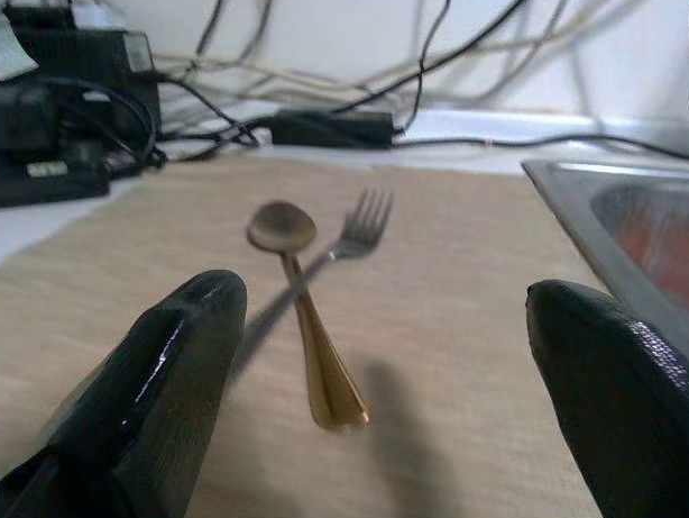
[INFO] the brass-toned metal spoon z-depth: 216 mm
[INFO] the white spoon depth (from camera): no white spoon in view
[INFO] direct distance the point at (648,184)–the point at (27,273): 499 mm
